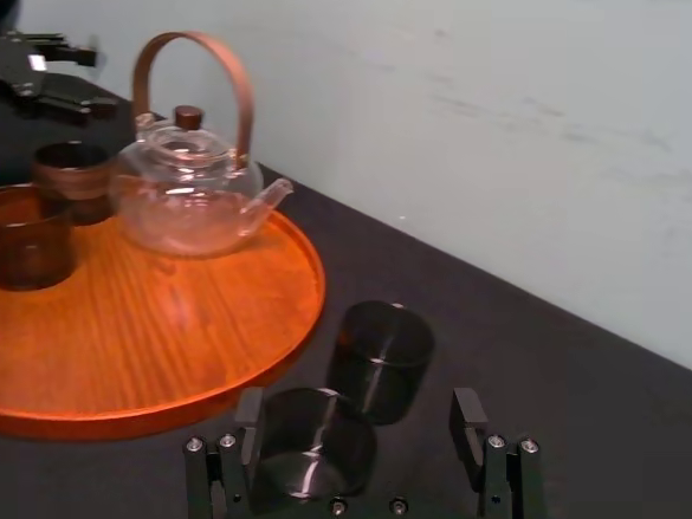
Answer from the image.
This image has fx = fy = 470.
- the surface at 450,13 z-depth: 47.4 cm
- depth reading for the round orange-brown tray at 138,339: 33.5 cm
- depth order the surface at 668,238 vs the surface at 652,415 - farther: the surface at 668,238
- direct distance the surface at 450,13–the surface at 668,238: 30.7 cm
- the surface at 138,408 distance from lens: 28.7 cm
- distance camera to the surface at 607,501: 30.0 cm
- the surface at 655,384 range from camera: 41.8 cm
